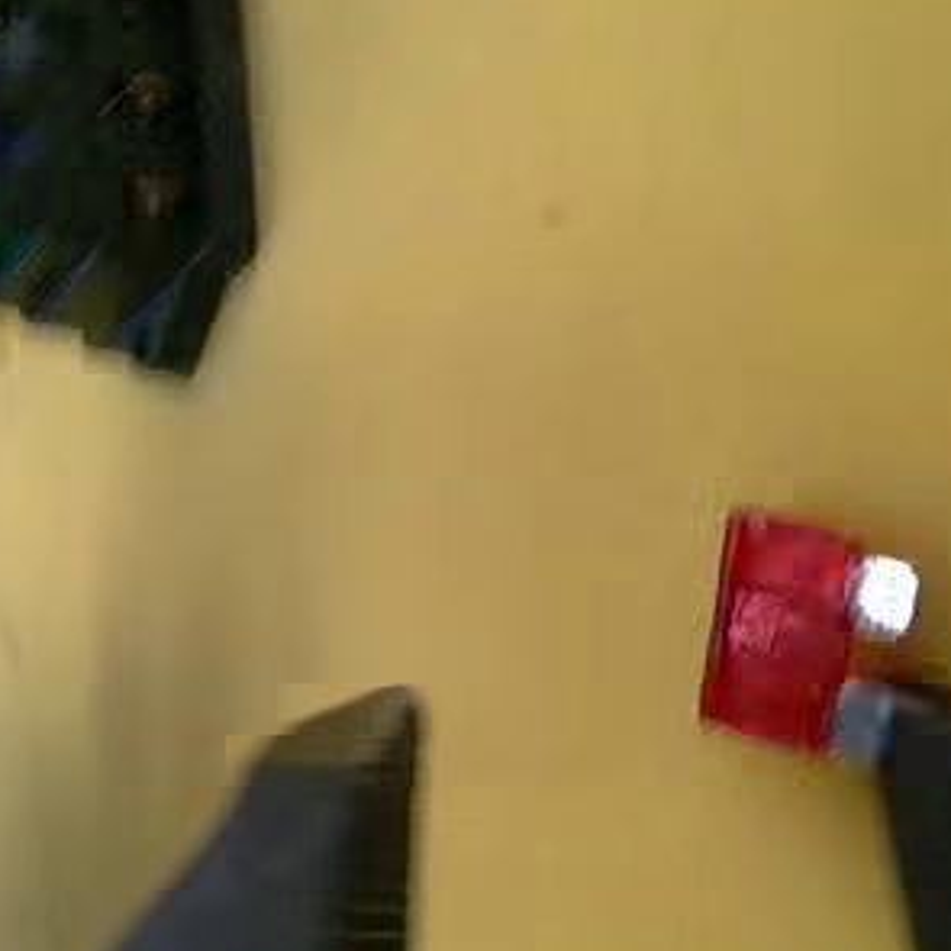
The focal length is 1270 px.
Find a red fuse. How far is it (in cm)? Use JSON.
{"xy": [804, 591], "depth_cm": 9.6}
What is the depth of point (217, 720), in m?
0.185
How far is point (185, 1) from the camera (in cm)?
17.0
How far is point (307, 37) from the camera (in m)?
0.159
